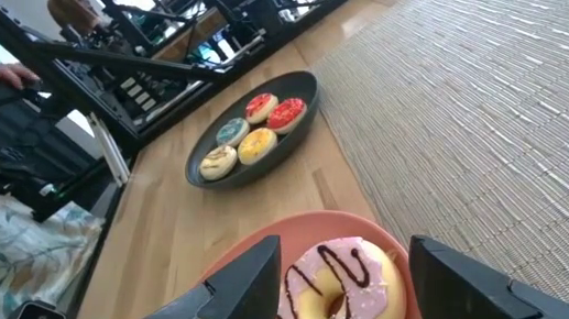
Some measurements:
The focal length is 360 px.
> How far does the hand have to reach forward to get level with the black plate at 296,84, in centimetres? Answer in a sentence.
Measured along the approach axis, the fingertips are short of the black plate at 296,84 by 37.5 cm.
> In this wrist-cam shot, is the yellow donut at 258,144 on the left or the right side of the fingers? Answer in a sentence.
To bring the tool in line with the yellow donut at 258,144, nudge it left.
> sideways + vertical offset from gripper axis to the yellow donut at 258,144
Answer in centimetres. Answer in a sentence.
It's 7.6 cm left and 2.9 cm down in the gripper's frame.
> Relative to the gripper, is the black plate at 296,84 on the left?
Yes.
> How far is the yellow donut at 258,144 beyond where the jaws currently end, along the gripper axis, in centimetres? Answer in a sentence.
The gripper's remaining advance to be level with the yellow donut at 258,144 is 28.5 cm.
